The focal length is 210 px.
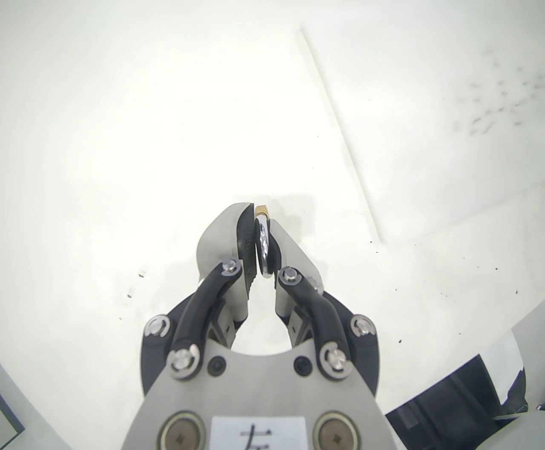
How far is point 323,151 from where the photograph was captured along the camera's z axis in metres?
0.169

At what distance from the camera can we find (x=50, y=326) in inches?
7.45

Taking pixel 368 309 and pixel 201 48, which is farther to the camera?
pixel 368 309

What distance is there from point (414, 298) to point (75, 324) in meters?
0.329

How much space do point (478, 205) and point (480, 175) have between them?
1.03 inches

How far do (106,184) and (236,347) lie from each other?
0.190 m

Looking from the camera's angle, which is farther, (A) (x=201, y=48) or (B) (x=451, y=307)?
(B) (x=451, y=307)

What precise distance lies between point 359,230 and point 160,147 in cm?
18.5

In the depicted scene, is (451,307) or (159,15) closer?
(159,15)

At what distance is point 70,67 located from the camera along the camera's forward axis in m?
0.161

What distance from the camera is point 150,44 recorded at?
159mm

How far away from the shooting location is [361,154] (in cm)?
16.8

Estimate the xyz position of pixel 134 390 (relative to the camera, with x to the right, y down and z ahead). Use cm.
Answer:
(-13.4, 17.1, 19.7)

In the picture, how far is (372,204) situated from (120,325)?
10.17 inches

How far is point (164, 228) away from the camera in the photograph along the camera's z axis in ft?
0.582

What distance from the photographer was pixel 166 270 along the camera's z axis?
18.2cm

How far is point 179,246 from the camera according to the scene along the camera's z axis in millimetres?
179

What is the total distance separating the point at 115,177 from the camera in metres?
0.172

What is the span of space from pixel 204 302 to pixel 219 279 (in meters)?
0.011

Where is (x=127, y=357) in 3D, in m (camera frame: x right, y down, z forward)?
(-0.136, 0.131, 0.192)

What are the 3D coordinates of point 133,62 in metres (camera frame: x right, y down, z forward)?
(-0.111, -0.137, 0.161)
